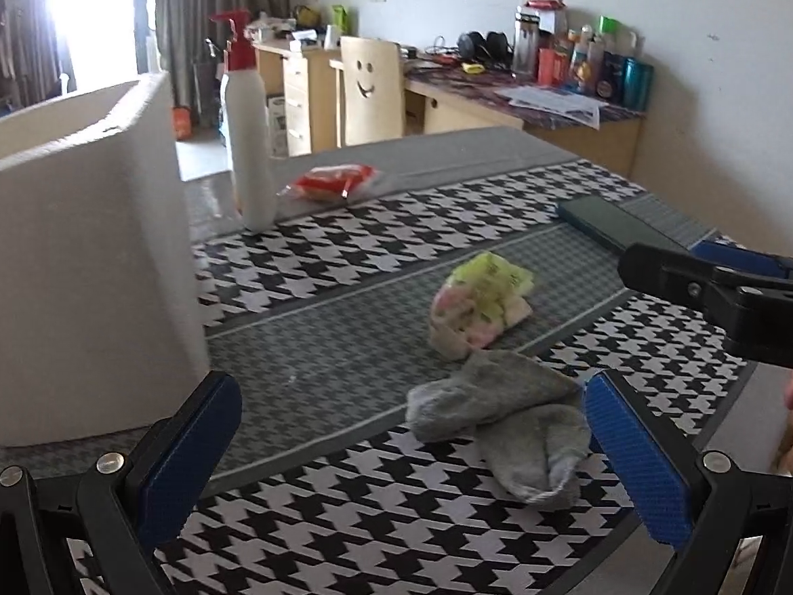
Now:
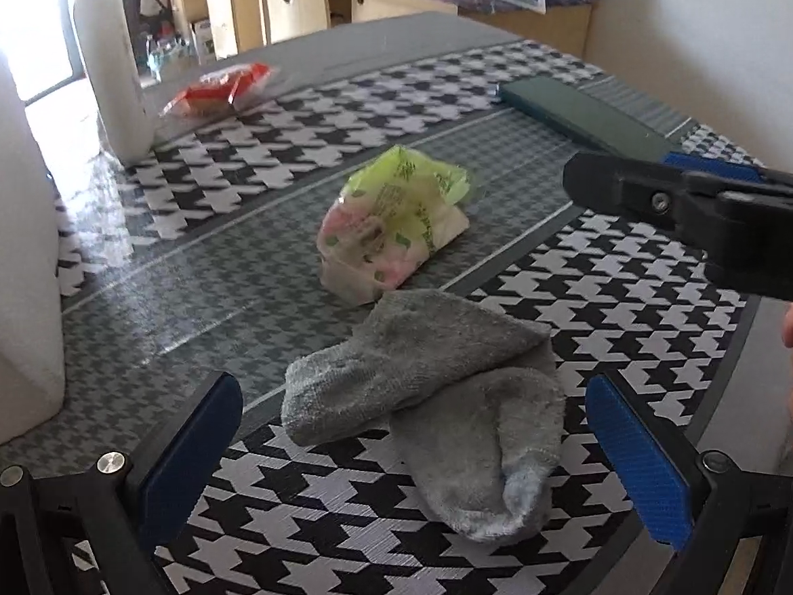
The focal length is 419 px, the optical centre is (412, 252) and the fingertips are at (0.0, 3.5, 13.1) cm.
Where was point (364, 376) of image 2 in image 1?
[464, 398]
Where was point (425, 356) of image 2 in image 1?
[502, 391]
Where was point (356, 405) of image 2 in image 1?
[459, 415]
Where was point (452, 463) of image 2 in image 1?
[516, 459]
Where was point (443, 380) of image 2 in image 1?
[513, 407]
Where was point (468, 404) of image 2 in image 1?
[527, 425]
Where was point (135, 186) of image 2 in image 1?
[264, 251]
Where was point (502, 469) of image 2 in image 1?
[548, 464]
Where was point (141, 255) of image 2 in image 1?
[277, 306]
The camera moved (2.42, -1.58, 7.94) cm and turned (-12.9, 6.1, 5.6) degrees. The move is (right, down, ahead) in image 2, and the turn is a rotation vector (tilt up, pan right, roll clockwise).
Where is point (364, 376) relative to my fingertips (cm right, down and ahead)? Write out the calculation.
Same point in image 1: (464, 398)
Lens distortion: too large to triangulate
Depth ≈ 13.5 cm
Right of the camera = (x − centre x) × depth / focal length = (364 − 412) × 13.5 / 419 = -1.5 cm
Down from the camera = (y − centre y) × depth / focal length = (376 − 252) × 13.5 / 419 = 4.0 cm
Offset = (right, down, depth) − fingertips = (-1.5, 4.0, 13.5) − (0.0, 3.5, 13.1) = (-1.5, 0.5, 0.4) cm
Between the fingers? yes
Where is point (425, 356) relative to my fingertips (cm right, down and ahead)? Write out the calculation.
Same point in image 1: (502, 391)
Lens distortion: too large to triangulate
Depth ≈ 14.2 cm
Right of the camera = (x − centre x) × depth / focal length = (425 − 412) × 14.2 / 419 = 0.4 cm
Down from the camera = (y − centre y) × depth / focal length = (356 − 252) × 14.2 / 419 = 3.5 cm
Offset = (right, down, depth) − fingertips = (0.4, 3.5, 14.2) − (0.0, 3.5, 13.1) = (0.4, 0.0, 1.1) cm
Between the fingers? maybe
